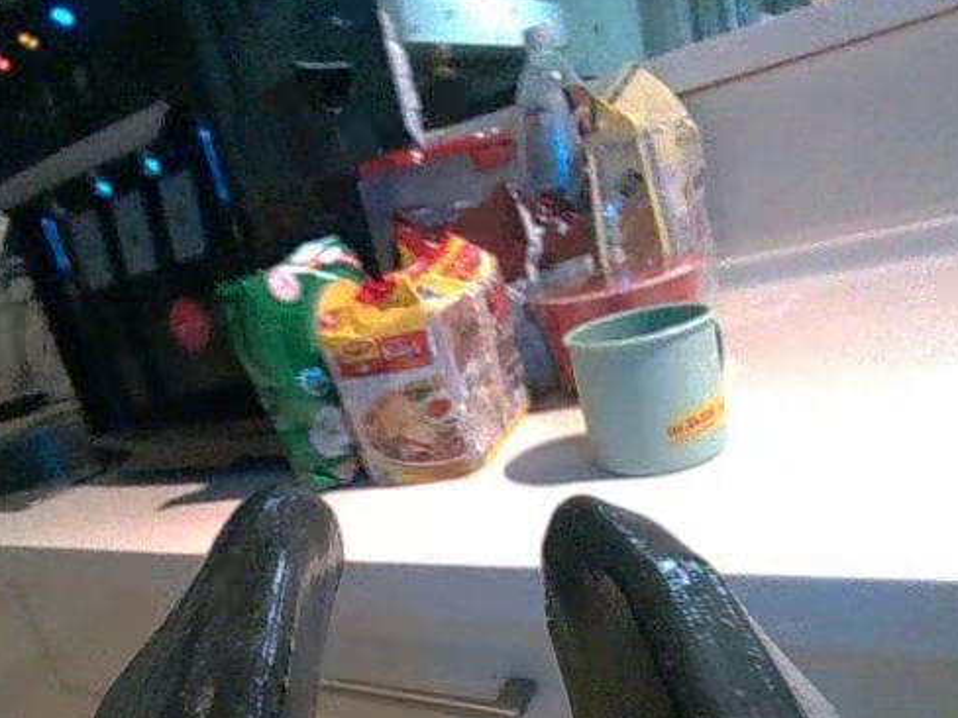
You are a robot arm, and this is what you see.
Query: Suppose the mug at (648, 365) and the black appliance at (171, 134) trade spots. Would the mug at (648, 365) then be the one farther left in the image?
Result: Yes
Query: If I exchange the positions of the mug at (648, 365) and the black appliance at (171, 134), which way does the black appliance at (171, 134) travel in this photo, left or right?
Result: Right
